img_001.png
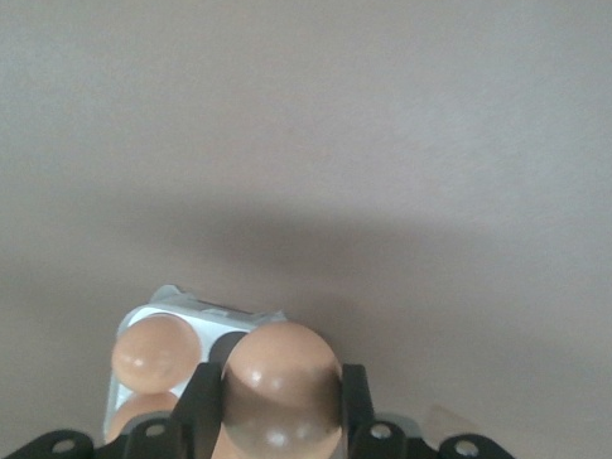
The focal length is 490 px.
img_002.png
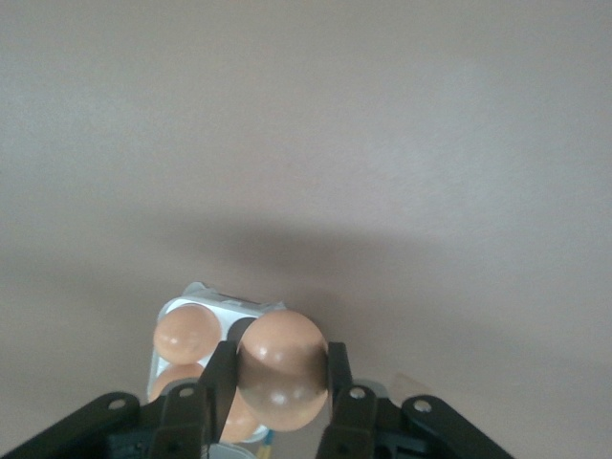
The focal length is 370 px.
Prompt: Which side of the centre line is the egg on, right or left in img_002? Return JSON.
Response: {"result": "left"}

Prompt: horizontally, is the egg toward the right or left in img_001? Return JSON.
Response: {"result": "left"}

